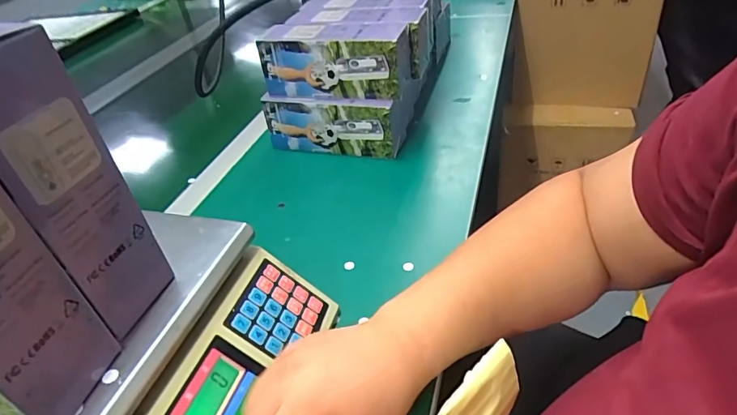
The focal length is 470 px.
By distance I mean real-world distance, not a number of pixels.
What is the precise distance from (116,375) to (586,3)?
1.27 meters

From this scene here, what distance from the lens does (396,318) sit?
0.35 m

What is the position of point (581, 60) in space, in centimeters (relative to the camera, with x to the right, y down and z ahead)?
(57.4, -39.7, 126.8)

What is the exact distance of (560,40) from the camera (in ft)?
3.97

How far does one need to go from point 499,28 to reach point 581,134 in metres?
0.43

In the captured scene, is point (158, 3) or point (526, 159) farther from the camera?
point (158, 3)

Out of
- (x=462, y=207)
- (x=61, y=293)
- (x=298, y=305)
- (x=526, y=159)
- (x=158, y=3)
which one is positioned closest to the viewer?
(x=61, y=293)

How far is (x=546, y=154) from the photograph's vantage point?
1300mm

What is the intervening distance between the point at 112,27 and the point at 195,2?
28.9cm

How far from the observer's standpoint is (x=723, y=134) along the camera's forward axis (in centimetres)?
27.0

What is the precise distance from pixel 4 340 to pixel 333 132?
18.23 inches

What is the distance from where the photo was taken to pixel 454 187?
59.0 centimetres

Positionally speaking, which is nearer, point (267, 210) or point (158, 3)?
point (267, 210)

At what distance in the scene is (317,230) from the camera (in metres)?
0.56

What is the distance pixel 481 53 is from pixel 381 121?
459 millimetres

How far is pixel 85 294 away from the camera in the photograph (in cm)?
29.0

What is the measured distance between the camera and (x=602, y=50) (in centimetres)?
126.3

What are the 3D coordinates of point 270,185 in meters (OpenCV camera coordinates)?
(-0.130, -0.029, 0.622)

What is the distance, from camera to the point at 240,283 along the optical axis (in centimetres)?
39.6

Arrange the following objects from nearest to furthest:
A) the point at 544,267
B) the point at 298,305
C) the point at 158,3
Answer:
1. the point at 544,267
2. the point at 298,305
3. the point at 158,3

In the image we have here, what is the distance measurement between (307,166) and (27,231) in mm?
430

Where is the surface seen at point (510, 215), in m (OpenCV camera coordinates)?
(0.129, 0.007, 0.425)

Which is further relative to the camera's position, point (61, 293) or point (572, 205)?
point (572, 205)
